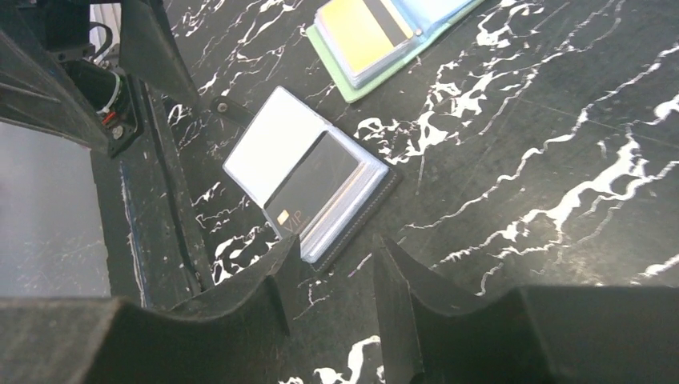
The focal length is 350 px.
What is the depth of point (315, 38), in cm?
33.1
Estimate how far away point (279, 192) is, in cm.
29.3
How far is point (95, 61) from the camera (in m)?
0.530
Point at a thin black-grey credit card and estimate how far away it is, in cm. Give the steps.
Position in the image: (326, 166)
Edges: (276, 226), (342, 146)
Size in the image = sqrt((342 - 276)^2 + (226 - 146)^2) = 104 px
Physical size ≈ 8.4 cm
Distance from the camera = focal length * physical size / size in the image = 350 * 8.4 / 104 = 28.3 cm
